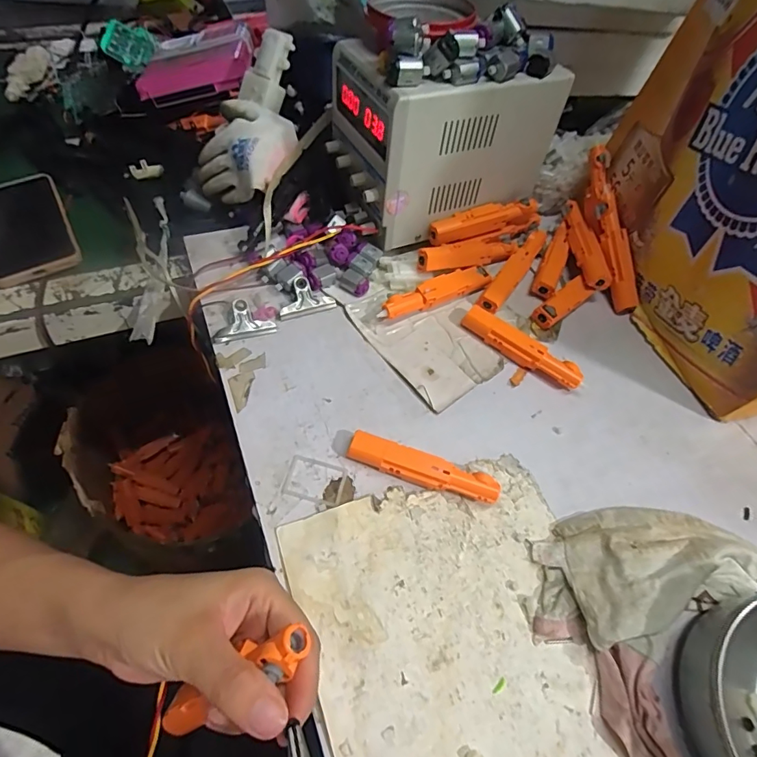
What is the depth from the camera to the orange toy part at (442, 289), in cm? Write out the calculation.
Edge pixels: (379, 314), (488, 273)
Real size across the line of sight ≈ 11.5 cm
Apparent size = sqrt((488 - 379)^2 + (314 - 273)^2) = 116 px
Focal length ≈ 460 px
Depth = focal length * real size / apparent size = 460 * 11.5 / 116 = 45.6 cm
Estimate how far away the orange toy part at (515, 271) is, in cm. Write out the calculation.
Edge pixels: (544, 231), (485, 309)
Real size across the line of sight ≈ 10.2 cm
Apparent size = sqrt((544 - 485)^2 + (309 - 231)^2) = 98 px
Depth = focal length * real size / apparent size = 460 * 10.2 / 98 = 47.9 cm
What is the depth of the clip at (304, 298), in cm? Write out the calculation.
Edge pixels: (278, 315), (335, 301)
Real size across the line of sight ≈ 5.6 cm
Apparent size = sqrt((335 - 278)^2 + (315 - 301)^2) = 59 px
Depth = focal length * real size / apparent size = 460 * 5.6 / 59 = 43.7 cm
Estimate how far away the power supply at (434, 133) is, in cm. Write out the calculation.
Edge pixels: (331, 83), (573, 83)
Real size across the line of sight ≈ 24.4 cm
Apparent size = 573 - 331 = 242 px
Depth = focal length * real size / apparent size = 460 * 24.4 / 242 = 46.4 cm
